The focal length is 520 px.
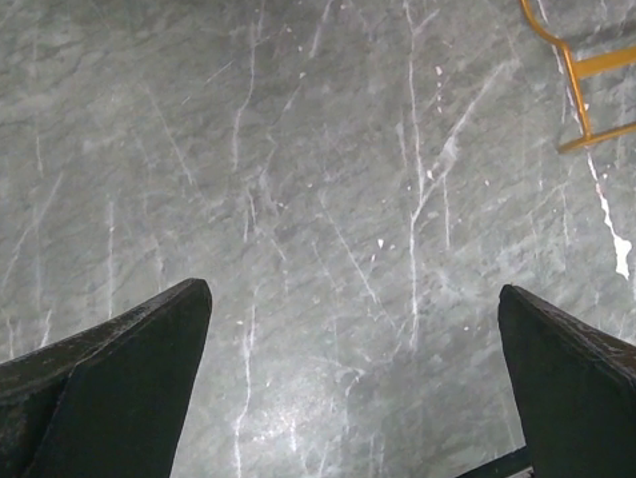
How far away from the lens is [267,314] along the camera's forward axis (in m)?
0.41

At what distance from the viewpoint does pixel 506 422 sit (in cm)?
43.6

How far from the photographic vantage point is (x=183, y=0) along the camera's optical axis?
0.39 metres

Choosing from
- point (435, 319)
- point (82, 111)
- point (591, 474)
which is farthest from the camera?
point (435, 319)

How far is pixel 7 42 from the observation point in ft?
1.26

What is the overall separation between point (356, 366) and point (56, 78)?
31.4cm

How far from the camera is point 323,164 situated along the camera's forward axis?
16.04 inches

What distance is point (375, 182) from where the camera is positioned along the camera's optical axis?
0.41m

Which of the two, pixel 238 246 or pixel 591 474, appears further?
pixel 238 246

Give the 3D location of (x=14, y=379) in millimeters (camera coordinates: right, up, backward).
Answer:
(-46, -21, -83)

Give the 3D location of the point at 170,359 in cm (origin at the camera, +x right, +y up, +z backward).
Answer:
(-3.4, -2.8, -12.5)

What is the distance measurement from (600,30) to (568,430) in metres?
0.42

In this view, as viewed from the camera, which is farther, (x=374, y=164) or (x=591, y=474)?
(x=374, y=164)

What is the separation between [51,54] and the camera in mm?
388

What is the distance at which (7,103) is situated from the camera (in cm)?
38.9

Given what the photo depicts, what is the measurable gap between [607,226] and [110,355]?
0.44 metres

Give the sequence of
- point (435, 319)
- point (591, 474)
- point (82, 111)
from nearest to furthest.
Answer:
point (591, 474)
point (82, 111)
point (435, 319)

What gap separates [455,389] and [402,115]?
229 millimetres

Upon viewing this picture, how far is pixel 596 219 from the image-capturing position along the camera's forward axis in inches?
16.78

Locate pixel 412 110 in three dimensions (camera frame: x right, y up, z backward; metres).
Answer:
(0.075, 0.102, -0.408)

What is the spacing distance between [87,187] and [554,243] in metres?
0.37

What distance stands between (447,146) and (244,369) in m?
0.24

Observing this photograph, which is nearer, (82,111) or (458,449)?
(82,111)
